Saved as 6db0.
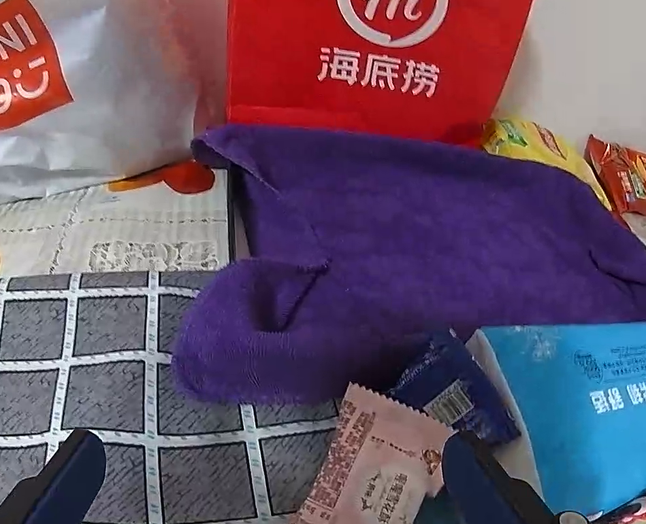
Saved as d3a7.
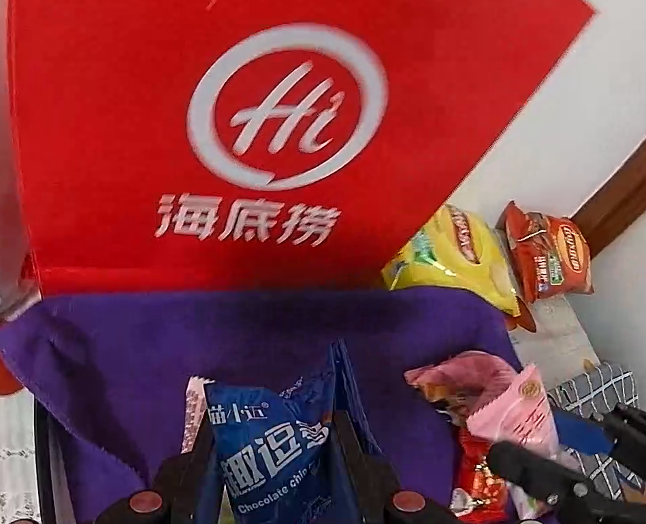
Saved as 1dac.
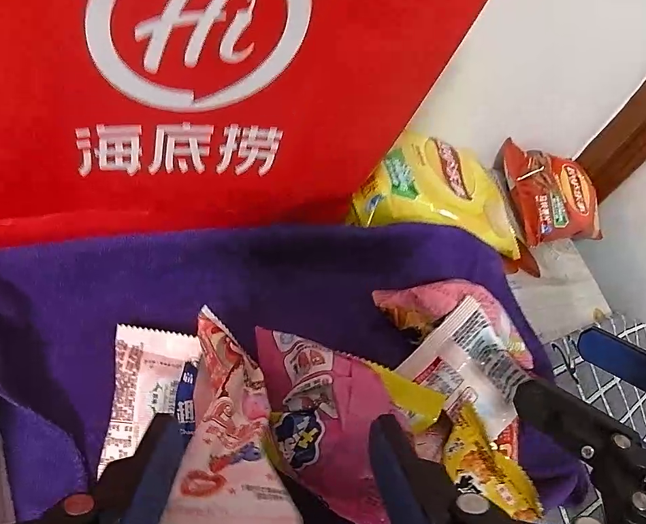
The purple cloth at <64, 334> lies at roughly 183 millimetres from the camera.
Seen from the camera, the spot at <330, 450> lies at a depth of 148 millimetres.
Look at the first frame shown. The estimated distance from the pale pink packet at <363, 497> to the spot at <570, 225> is 323 millimetres.
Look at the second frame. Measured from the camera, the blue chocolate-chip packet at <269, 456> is 95 millimetres away.
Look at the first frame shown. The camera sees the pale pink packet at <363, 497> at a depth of 131 millimetres.
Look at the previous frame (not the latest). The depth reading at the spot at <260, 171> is 189 millimetres.
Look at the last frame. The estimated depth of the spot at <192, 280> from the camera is 223 millimetres.
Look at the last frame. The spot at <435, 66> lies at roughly 181 millimetres from the camera.
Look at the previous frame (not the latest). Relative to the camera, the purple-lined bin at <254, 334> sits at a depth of 255 millimetres.
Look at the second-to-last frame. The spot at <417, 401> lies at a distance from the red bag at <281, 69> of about 235 millimetres.
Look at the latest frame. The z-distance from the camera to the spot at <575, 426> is 120 millimetres.
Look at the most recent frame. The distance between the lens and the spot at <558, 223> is 430 millimetres.
